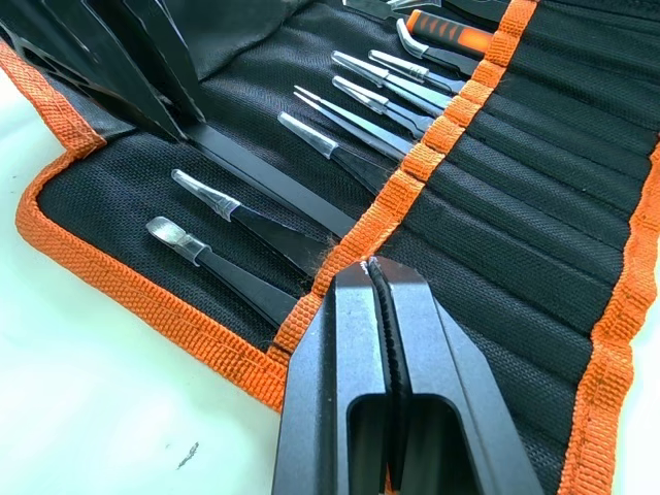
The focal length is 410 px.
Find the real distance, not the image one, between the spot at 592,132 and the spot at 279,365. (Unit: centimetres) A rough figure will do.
13 cm.
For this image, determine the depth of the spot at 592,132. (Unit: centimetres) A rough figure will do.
14 cm.
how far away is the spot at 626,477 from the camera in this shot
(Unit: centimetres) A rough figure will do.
9 cm.
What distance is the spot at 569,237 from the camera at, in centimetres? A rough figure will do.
11 cm.
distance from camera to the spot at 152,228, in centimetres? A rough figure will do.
11 cm.
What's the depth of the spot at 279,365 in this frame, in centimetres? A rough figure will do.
9 cm.
